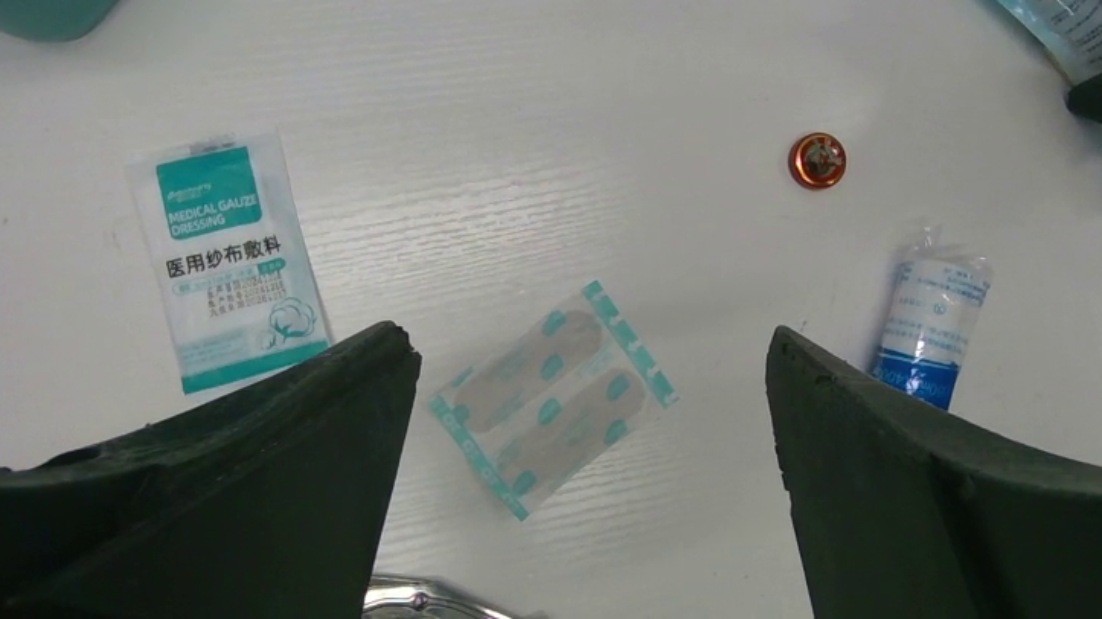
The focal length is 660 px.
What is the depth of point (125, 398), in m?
0.257
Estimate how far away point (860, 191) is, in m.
0.312
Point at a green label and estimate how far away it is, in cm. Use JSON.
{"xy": [206, 183], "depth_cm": 26.6}
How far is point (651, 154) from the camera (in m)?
0.296
